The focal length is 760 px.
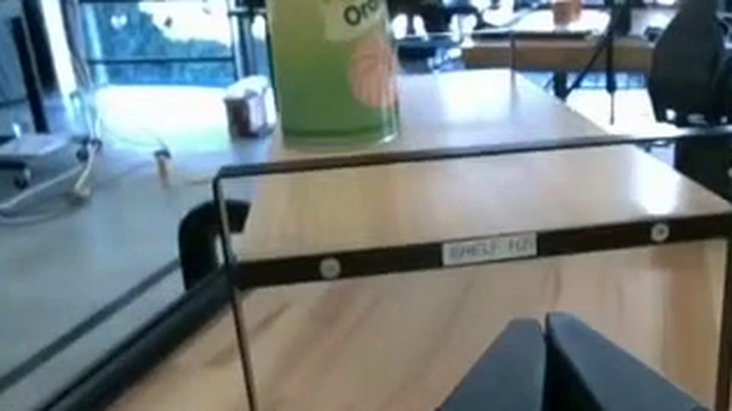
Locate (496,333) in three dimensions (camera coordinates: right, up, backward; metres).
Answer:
(0.090, -0.087, -0.507)

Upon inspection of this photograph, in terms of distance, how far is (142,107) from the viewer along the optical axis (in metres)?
4.574

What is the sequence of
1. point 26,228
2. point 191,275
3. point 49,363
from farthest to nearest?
1. point 26,228
2. point 49,363
3. point 191,275

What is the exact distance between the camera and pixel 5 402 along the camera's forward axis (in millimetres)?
2186

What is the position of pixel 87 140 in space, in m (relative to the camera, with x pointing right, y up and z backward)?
(-1.387, 0.326, -4.028)

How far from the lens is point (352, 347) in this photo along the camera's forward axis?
507 mm

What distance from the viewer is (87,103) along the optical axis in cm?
442.9

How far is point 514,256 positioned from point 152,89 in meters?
4.583

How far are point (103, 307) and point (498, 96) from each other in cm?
242.1

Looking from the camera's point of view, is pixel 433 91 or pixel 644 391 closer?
pixel 644 391

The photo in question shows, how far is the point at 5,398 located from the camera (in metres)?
2.214

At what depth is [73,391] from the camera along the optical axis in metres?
0.463

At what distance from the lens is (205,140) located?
4.359 metres

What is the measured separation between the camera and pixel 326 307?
22.40 inches

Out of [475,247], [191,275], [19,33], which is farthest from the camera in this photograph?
[19,33]

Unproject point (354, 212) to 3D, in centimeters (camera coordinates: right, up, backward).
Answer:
(-0.4, -0.3, -32.1)

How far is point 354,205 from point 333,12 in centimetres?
12.4

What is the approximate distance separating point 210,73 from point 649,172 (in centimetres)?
431.0

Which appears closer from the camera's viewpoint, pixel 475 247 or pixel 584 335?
pixel 584 335

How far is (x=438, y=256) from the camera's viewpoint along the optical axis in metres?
0.284

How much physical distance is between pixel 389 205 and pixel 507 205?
0.168 feet

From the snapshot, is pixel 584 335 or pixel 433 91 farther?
pixel 433 91

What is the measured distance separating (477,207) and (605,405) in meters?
0.243
